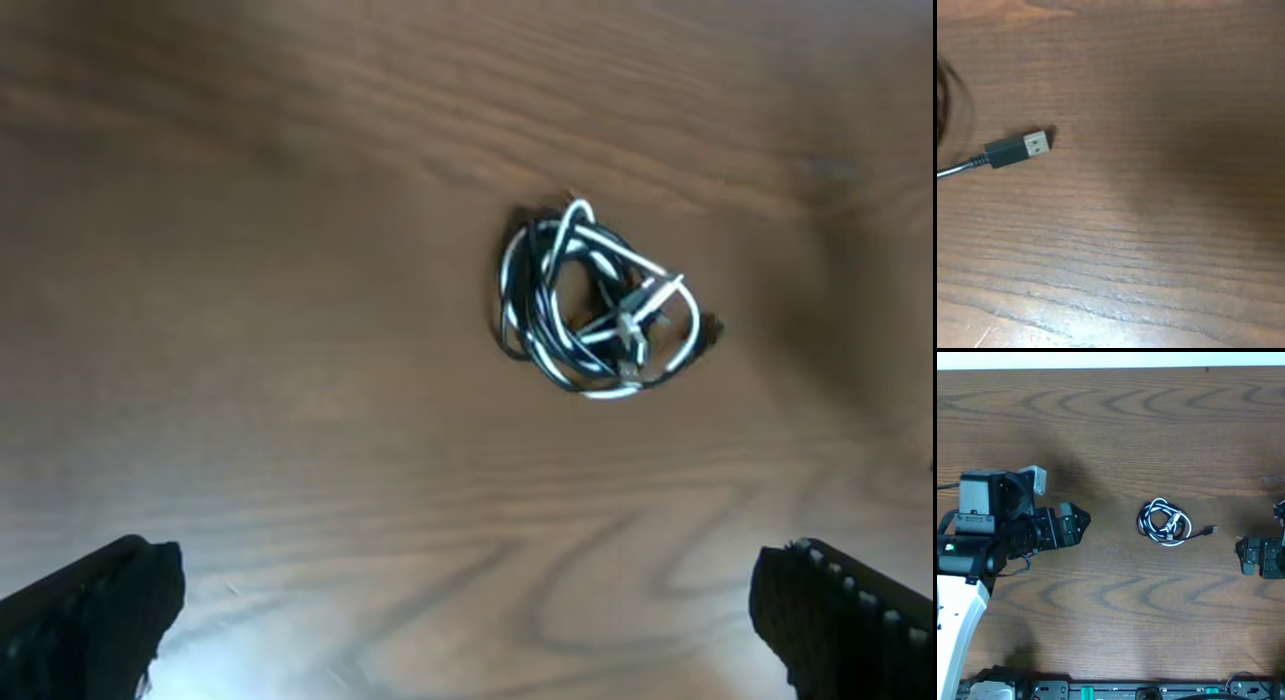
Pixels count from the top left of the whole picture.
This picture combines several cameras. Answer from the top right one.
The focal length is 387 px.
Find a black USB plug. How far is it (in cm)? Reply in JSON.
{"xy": [1017, 150], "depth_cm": 21.0}
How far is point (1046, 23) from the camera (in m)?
0.22
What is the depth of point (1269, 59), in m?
0.19
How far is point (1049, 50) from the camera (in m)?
0.22
